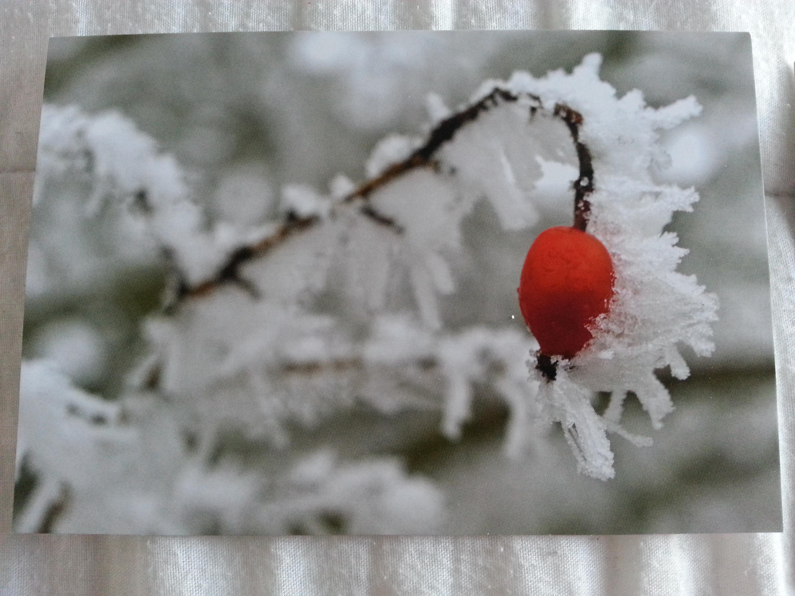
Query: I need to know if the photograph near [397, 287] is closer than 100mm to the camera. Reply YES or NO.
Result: NO.
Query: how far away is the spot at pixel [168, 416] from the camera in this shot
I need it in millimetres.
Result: Roughly 172mm.
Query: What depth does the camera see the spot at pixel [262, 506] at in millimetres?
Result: Roughly 170mm.
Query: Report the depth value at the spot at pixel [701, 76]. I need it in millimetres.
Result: Roughly 177mm.
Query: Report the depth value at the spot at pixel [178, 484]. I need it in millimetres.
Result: Roughly 171mm.
